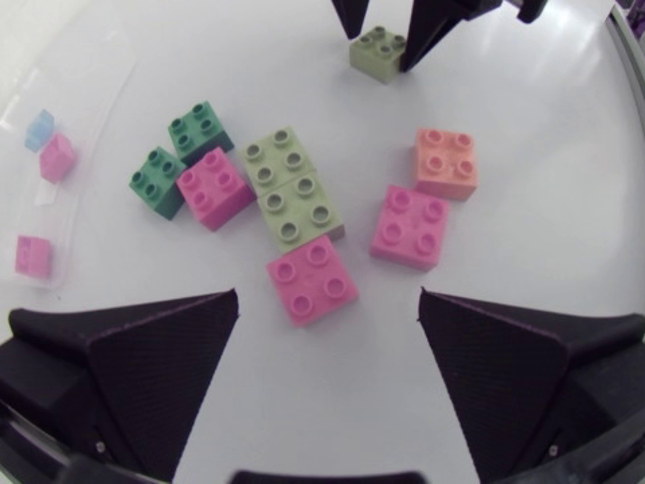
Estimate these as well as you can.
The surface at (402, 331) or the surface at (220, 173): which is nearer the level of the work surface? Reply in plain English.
Of the surface at (402, 331) and the surface at (220, 173), the surface at (402, 331) is lower.

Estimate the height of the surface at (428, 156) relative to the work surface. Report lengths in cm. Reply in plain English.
Relative to the work surface, the height of the surface at (428, 156) is 2.0 cm.

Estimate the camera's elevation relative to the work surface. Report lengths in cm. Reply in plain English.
The camera is 14.9 cm above the work surface.

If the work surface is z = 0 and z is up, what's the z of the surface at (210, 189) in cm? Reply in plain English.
The surface at (210, 189) is 1.9 cm above the work surface.

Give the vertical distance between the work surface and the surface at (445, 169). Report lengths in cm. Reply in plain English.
Relative to the work surface, the height of the surface at (445, 169) is 1.9 cm.

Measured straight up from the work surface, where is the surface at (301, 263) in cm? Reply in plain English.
Relative to the work surface, the height of the surface at (301, 263) is 1.9 cm.

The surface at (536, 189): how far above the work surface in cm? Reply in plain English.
Measured up from the work surface, the surface at (536, 189) is at 0.0 cm.

